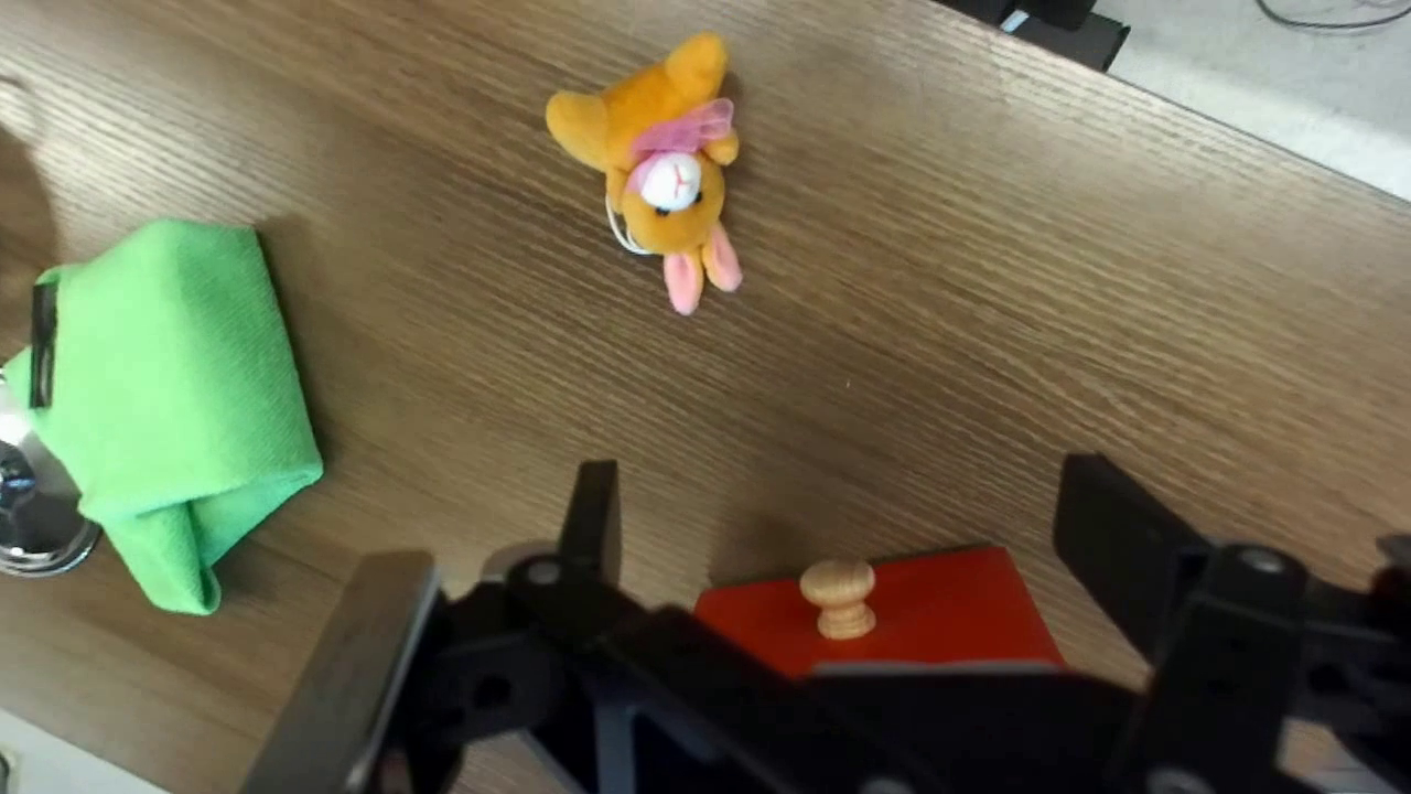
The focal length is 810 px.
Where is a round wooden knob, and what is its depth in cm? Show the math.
Location: (835, 586)
Opposite edges: (836, 560), (838, 638)
Size in the image = sqrt((838 - 836)^2 + (638 - 560)^2) = 78 px
True size: about 2.5 cm
Distance = focal length * true size / size in the image = 810 * 2.5 / 78 = 26.0 cm
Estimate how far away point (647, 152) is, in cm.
26.1
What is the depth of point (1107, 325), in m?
0.272
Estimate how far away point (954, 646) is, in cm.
24.3
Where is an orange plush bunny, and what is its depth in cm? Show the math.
Location: (644, 130)
Opposite edges: (632, 76), (719, 288)
Size in the image = sqrt((719 - 632)^2 + (288 - 76)^2) = 229 px
True size: about 7.5 cm
Distance = focal length * true size / size in the image = 810 * 7.5 / 229 = 26.5 cm
